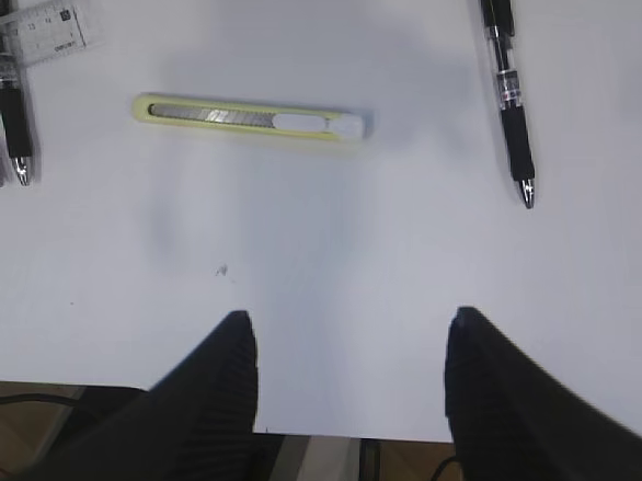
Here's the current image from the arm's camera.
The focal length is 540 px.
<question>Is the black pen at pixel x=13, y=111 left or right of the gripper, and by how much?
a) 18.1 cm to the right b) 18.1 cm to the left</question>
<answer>b)</answer>
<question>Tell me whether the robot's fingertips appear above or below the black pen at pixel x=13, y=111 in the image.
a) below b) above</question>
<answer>a)</answer>
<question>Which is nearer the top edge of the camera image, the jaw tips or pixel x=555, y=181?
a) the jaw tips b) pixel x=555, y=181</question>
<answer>b)</answer>
